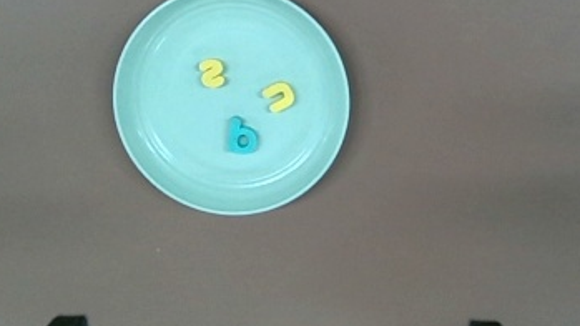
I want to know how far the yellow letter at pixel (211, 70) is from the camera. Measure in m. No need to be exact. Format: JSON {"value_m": 0.55}
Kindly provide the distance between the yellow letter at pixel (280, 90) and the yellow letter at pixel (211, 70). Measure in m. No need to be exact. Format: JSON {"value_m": 0.06}
